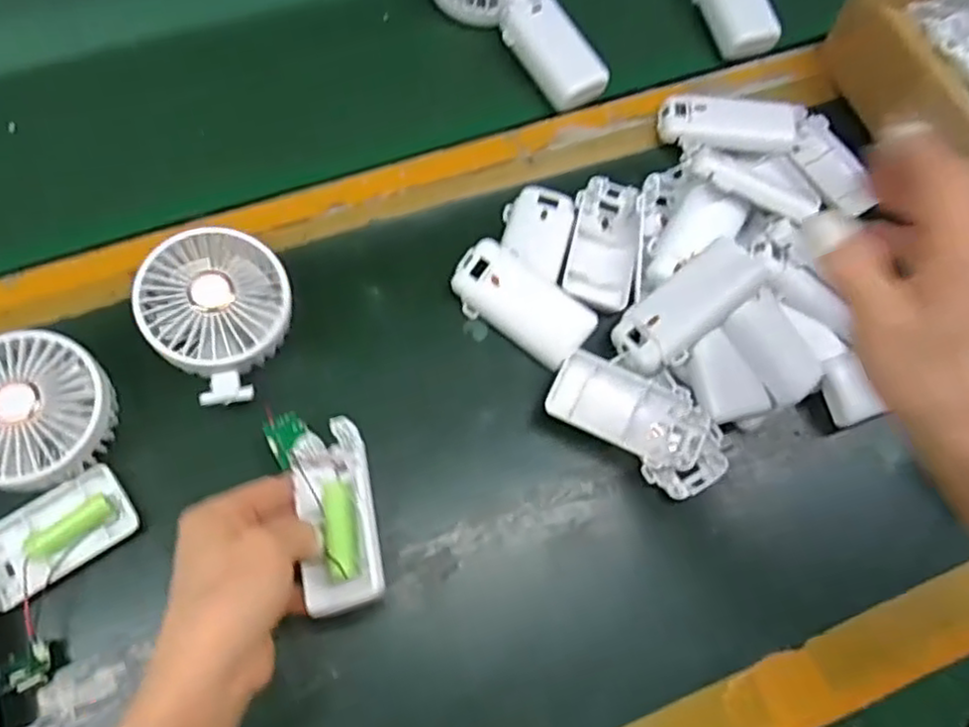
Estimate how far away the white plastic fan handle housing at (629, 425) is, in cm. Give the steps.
Edges: (560, 364), (723, 475)
True size ≈ 12.1 cm
Size in the image = √((723 − 560)² + (475 − 364)²) = 197 px
Focal length ≈ 680 px
Distance from the camera = focal length × true size ÷ size in the image = 680 × 12.1 ÷ 197 = 41.8 cm
